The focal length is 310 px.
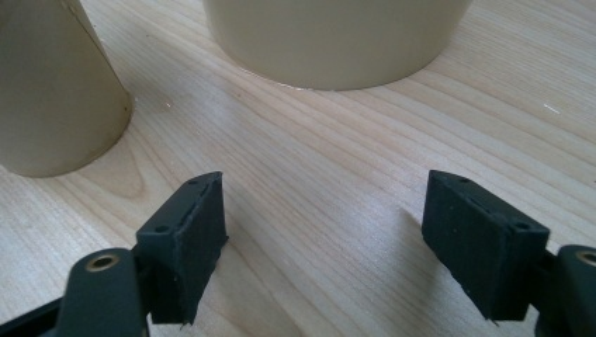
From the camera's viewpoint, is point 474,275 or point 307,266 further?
point 307,266

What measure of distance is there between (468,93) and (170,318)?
0.473 ft

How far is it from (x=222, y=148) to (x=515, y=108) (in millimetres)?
128

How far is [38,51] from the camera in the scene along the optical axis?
0.280 feet

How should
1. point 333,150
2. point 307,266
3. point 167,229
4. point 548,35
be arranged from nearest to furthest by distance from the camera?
point 167,229 → point 307,266 → point 333,150 → point 548,35

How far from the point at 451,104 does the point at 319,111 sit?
2.32 inches

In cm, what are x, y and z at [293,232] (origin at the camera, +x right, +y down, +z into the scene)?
(-0.1, 2.2, 10.5)

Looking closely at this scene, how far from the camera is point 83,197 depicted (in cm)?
11.2

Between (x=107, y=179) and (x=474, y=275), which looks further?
(x=107, y=179)

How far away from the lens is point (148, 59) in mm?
149

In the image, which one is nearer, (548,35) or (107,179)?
(107,179)

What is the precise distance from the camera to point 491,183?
115 millimetres

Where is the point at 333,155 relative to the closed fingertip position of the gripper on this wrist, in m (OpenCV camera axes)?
(0.006, -0.014, 0.009)

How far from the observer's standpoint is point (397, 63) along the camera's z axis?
0.133 metres

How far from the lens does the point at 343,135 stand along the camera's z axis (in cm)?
12.6

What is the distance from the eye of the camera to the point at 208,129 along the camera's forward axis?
0.127 m

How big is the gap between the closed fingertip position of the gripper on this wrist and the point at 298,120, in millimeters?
35

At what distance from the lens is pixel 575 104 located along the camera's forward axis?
0.442 feet

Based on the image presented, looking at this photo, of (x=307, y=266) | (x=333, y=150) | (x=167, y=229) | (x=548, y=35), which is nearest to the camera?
(x=167, y=229)

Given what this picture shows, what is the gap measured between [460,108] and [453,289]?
7.8 cm

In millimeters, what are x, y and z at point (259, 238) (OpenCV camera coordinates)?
(-13, 23, 104)

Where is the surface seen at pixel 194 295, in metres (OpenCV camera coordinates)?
(-0.023, 0.029, 0.069)

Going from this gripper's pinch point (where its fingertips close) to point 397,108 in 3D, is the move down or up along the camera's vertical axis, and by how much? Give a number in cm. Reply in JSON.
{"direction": "up", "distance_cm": 3.5}

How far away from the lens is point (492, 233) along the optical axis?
62 millimetres

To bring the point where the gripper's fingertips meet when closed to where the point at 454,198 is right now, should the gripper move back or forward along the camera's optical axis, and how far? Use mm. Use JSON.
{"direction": "back", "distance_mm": 37}

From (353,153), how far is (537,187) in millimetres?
70

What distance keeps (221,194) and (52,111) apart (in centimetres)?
6.3
